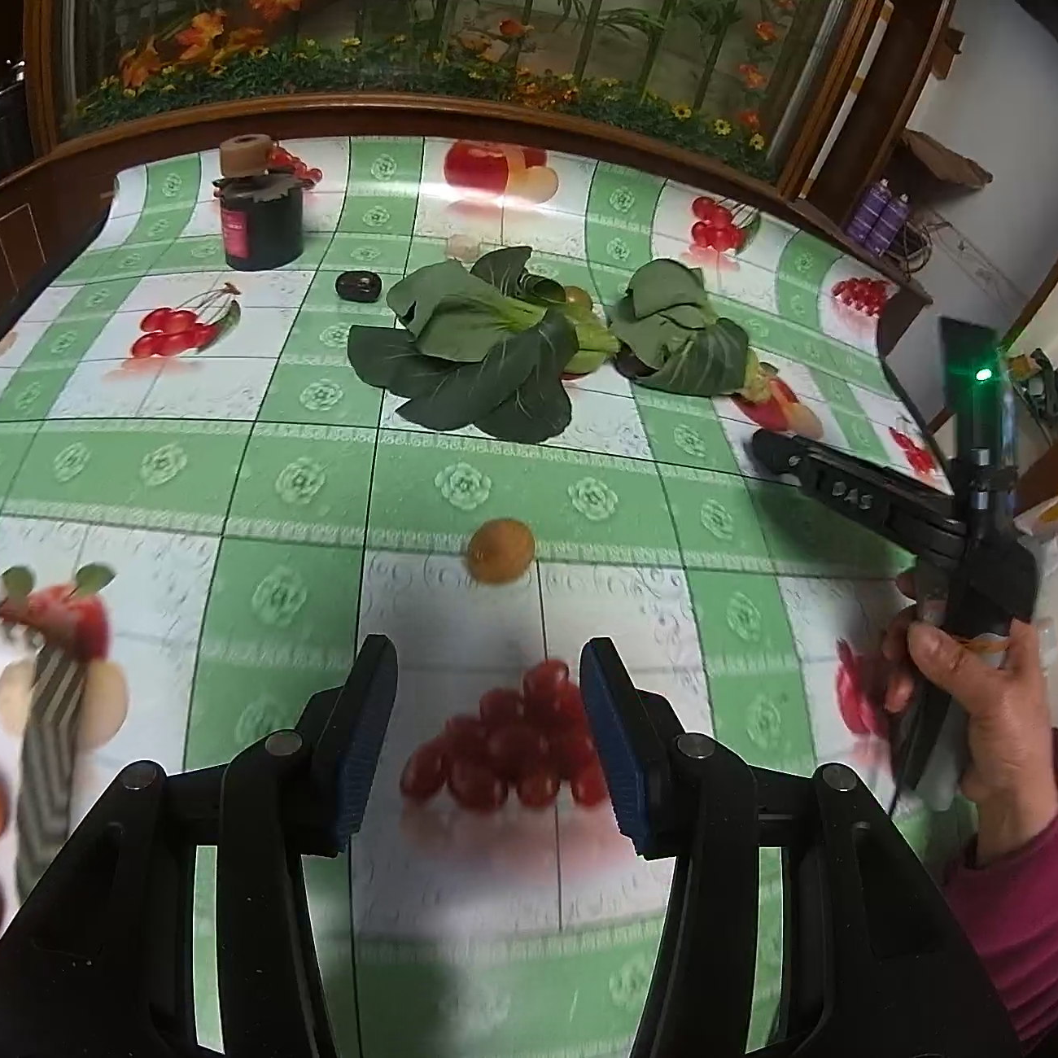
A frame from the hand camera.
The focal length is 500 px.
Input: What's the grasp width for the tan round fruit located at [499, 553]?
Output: It's about 24 millimetres across.
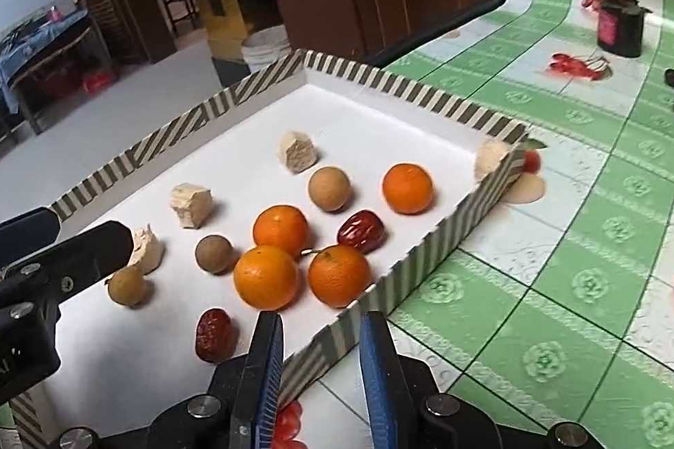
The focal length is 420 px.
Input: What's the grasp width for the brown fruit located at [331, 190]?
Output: It's about 27 millimetres across.
